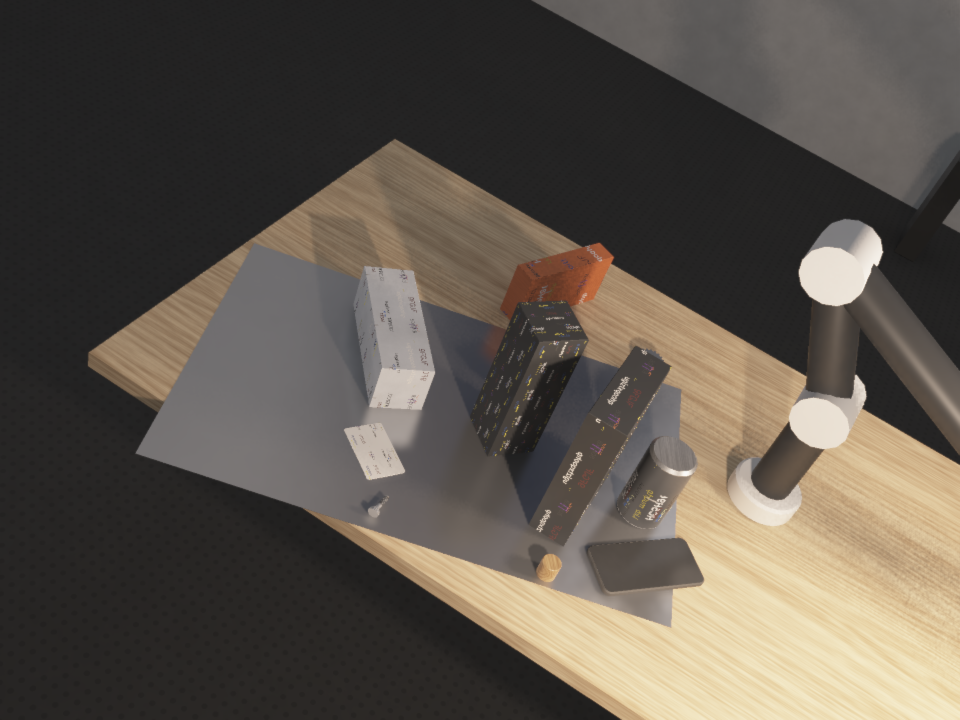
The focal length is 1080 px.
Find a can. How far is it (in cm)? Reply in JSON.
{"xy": [657, 482], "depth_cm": 137.1}
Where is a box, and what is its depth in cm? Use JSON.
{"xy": [528, 376], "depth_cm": 134.5}
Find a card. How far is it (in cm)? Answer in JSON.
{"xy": [374, 451], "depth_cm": 139.6}
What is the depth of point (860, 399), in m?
1.40
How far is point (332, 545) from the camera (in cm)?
209.9
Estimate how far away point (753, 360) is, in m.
1.77
